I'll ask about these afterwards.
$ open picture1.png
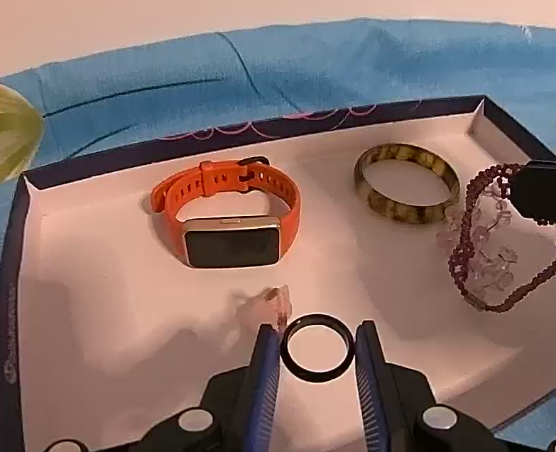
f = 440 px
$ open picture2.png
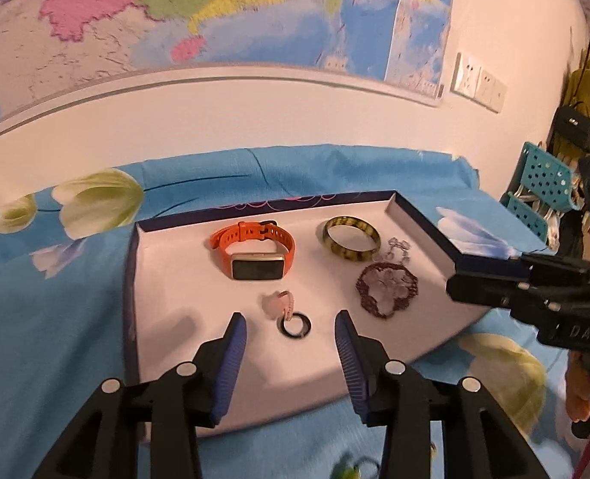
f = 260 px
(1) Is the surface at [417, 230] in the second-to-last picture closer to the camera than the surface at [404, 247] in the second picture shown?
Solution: yes
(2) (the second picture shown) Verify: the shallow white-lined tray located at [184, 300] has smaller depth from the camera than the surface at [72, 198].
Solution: yes
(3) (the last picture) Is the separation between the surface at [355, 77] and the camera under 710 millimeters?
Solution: yes
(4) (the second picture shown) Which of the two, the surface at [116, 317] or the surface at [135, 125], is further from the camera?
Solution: the surface at [135, 125]
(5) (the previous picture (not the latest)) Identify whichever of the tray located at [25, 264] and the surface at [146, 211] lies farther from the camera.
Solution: the surface at [146, 211]
